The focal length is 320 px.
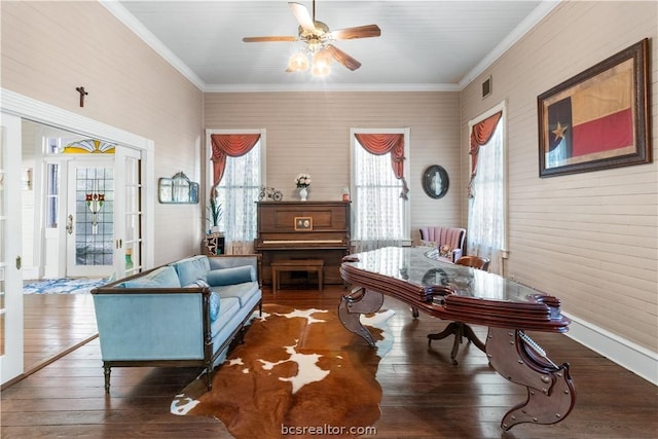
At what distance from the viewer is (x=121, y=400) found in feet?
7.43

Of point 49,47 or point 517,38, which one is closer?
point 49,47

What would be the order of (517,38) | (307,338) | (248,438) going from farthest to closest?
(517,38) > (307,338) > (248,438)

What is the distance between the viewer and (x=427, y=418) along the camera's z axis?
2041 millimetres

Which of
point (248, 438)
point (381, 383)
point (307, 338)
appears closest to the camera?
point (248, 438)

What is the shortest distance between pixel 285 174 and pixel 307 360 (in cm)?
384

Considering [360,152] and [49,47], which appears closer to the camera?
[49,47]

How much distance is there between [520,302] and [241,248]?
16.0 feet

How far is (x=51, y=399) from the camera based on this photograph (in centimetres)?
228

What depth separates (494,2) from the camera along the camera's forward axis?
3.60 m

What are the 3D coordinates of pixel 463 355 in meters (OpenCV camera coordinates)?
(1.21, 1.23, 2.91)

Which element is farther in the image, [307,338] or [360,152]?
[360,152]

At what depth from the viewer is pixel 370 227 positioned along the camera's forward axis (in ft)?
19.4

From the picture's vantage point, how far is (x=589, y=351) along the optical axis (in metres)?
3.00

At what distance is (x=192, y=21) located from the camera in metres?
3.92

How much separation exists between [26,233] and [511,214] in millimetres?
8369

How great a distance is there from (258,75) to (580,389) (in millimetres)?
5707

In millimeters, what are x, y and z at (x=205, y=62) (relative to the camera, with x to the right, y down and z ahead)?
(-1928, -2449, 5016)

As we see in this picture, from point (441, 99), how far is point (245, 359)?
549 cm

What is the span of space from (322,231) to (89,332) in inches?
128

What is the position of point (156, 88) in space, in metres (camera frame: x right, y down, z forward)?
(-2.40, -1.82, 4.49)

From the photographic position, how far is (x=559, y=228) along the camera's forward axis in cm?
348

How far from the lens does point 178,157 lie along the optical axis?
16.7 feet
